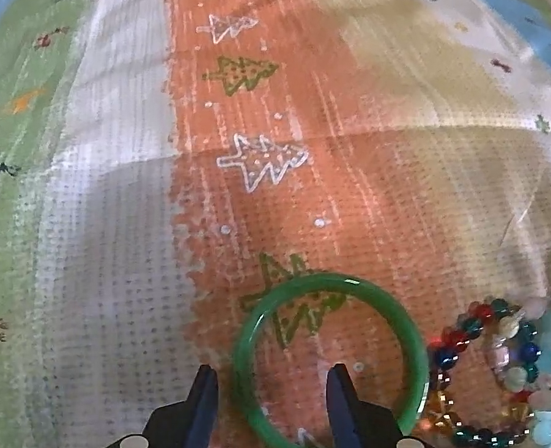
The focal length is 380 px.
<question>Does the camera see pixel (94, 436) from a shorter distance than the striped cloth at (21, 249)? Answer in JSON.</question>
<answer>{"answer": true}</answer>
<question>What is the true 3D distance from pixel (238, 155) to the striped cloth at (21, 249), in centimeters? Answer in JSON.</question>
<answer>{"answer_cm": 11.0}</answer>
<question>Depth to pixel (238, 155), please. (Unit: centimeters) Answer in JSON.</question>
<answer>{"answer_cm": 17.5}</answer>
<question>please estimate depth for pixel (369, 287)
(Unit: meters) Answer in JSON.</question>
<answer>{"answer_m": 0.143}</answer>
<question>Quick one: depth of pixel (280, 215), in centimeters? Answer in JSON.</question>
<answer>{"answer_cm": 15.9}</answer>
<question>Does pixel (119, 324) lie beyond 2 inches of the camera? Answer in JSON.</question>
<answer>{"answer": true}</answer>
